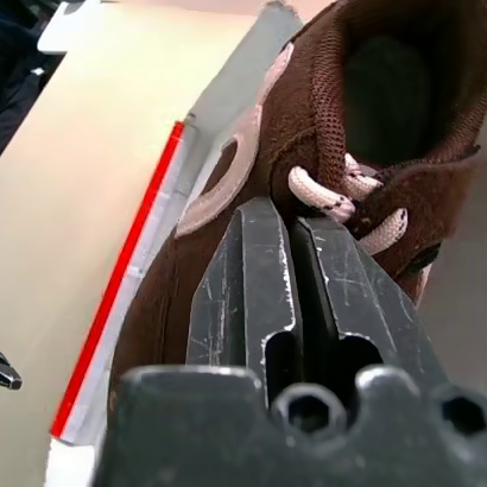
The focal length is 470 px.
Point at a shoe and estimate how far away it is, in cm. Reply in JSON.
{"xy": [333, 155], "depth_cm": 9.6}
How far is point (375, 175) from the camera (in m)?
0.098
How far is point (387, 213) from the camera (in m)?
0.097
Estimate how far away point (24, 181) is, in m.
0.474
